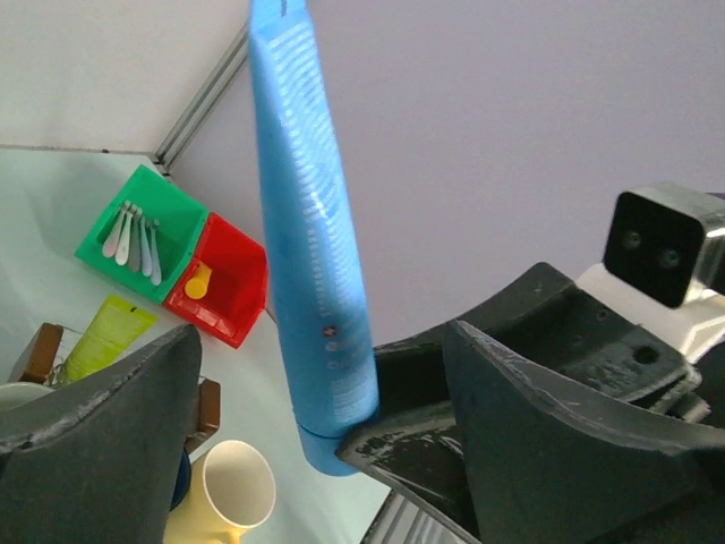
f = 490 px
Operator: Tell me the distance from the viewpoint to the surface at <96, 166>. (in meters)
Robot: 0.75 m from the camera.
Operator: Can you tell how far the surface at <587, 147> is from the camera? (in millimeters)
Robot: Close to 671 mm.
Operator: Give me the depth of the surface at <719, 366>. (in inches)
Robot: Close to 9 in.
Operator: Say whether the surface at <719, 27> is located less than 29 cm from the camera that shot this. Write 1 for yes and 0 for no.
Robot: 0
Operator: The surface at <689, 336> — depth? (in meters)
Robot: Around 0.20 m.
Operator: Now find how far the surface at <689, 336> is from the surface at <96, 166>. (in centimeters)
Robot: Best guess: 81 cm.
